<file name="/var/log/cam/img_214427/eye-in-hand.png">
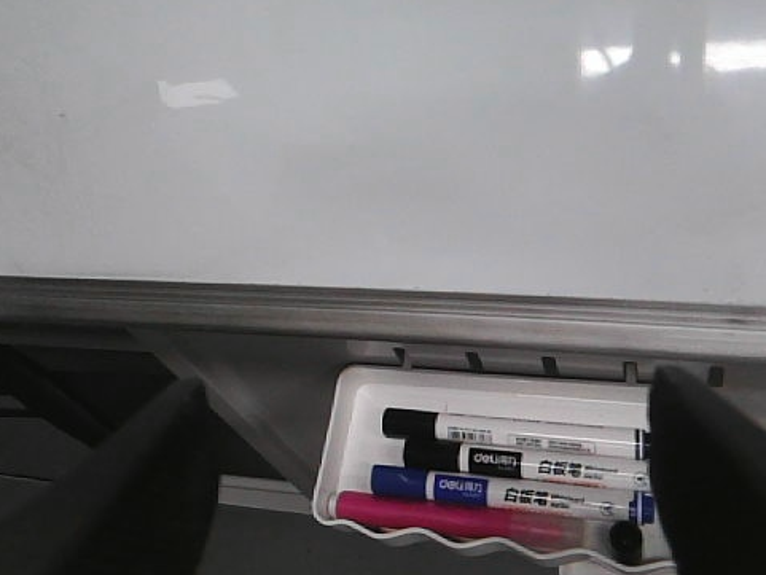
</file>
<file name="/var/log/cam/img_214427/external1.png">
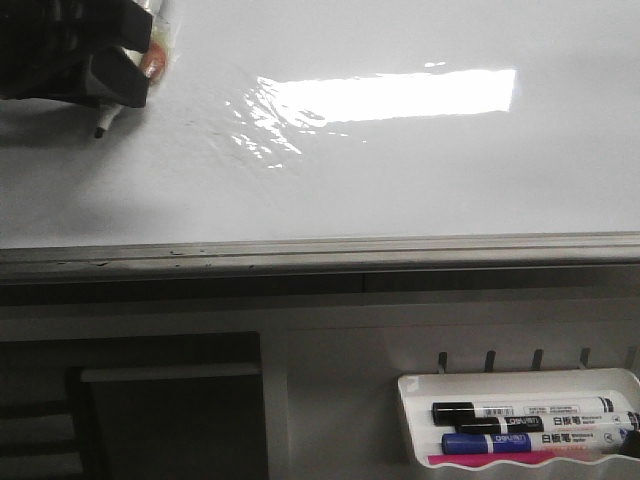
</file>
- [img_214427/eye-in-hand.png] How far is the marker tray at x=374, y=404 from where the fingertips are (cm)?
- It measures 34.1 cm.
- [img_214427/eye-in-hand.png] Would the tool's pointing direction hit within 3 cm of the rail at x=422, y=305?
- no
